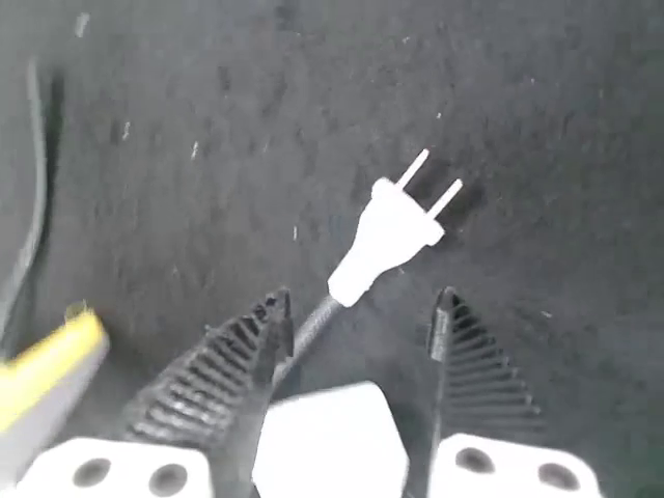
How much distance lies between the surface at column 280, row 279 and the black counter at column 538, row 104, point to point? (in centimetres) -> 9.7cm.
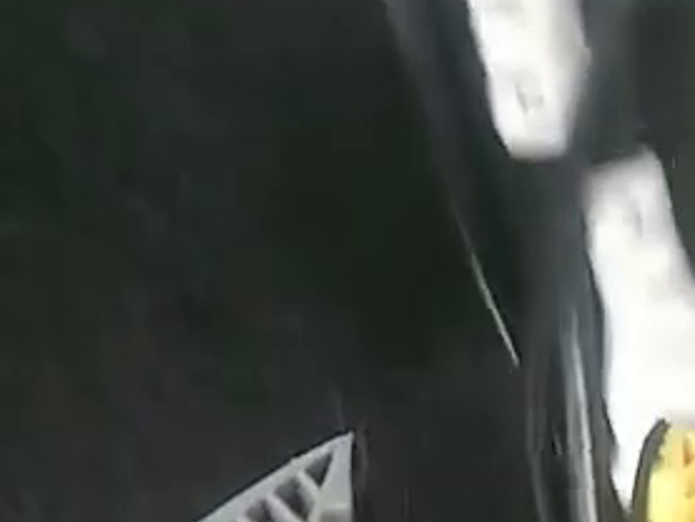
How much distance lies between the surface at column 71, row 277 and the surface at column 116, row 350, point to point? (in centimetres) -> 1.0cm.
